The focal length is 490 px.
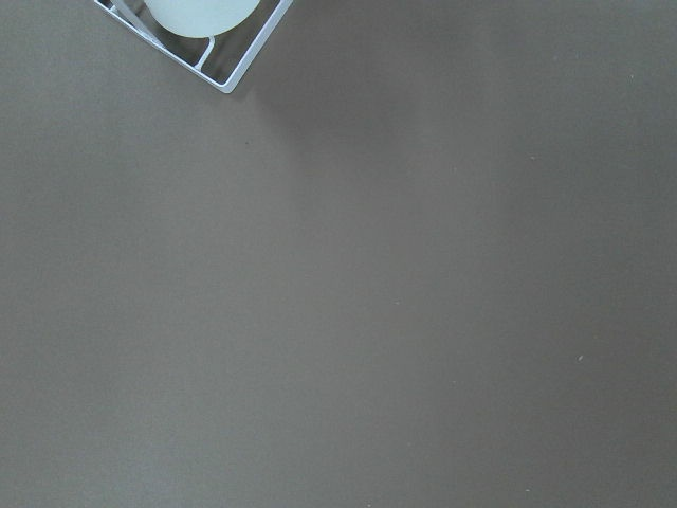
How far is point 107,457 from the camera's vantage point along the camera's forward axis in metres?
0.367

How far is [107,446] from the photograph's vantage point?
0.368m

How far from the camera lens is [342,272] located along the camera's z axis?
0.361 meters

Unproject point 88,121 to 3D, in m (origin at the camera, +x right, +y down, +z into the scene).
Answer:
(-0.191, -0.103, 0.374)

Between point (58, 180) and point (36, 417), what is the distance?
181 mm

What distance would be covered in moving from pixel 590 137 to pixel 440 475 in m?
0.266

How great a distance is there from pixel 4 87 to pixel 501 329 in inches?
16.49

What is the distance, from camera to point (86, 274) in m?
0.371

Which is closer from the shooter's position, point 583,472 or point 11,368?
point 583,472

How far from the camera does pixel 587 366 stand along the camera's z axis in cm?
35.0

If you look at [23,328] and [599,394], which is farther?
[23,328]

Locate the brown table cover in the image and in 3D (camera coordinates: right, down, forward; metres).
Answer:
(370, 319), at (0.023, 0.045, 0.359)

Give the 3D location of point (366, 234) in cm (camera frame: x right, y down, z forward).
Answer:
(2.0, -1.6, 36.0)

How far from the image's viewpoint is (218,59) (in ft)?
1.204

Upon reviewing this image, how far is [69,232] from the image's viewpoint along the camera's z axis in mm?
373

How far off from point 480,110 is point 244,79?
0.176 metres

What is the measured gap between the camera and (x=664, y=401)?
34.6 cm
